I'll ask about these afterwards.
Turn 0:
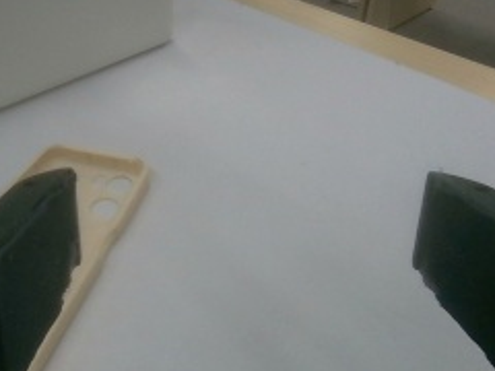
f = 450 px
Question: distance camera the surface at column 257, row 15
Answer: 0.483 meters.

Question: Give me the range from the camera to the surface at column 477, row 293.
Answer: 0.089 meters.

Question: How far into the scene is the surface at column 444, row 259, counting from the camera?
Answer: 0.098 meters.

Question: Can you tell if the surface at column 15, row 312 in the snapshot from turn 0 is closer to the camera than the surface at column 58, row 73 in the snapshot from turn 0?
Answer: Yes.

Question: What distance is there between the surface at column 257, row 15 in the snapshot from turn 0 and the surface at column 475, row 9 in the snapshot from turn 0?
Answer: 2.114 meters.

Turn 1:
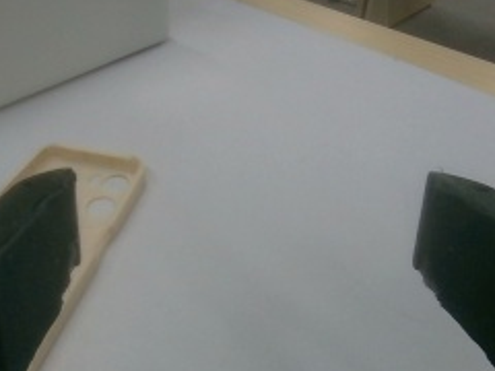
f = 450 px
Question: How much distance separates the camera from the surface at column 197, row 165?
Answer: 0.302 meters.

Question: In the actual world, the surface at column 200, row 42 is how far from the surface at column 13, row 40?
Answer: 0.176 meters.

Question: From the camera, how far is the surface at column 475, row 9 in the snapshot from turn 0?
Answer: 2.186 meters.

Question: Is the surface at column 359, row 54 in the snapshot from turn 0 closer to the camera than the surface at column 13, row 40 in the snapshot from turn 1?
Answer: No.

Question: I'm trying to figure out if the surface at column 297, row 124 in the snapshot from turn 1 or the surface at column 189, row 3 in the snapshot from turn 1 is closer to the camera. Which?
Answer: The surface at column 297, row 124 in the snapshot from turn 1.

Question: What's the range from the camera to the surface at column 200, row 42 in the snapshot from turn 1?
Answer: 0.430 meters.

